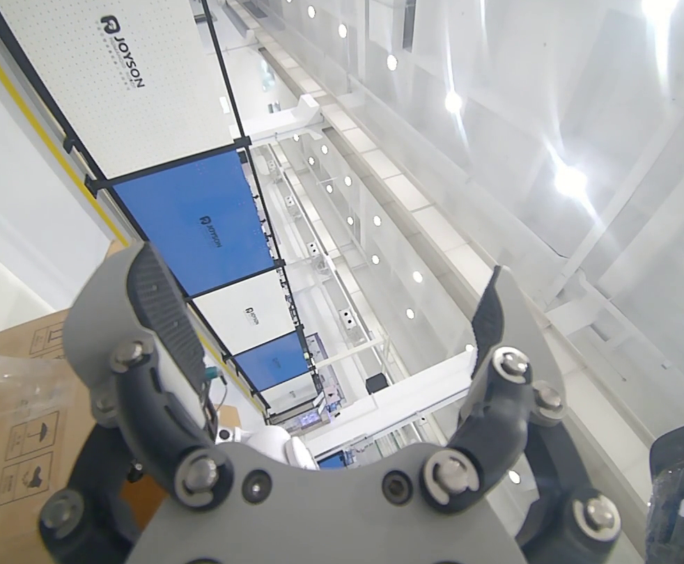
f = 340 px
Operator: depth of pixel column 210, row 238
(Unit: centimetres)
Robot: about 293.9 centimetres
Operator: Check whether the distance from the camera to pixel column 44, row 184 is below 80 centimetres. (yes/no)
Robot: no
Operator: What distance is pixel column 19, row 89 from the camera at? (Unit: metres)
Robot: about 1.602 metres
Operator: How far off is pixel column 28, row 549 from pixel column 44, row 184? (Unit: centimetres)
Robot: about 211.6 centimetres
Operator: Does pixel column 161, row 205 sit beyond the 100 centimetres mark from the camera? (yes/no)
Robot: yes
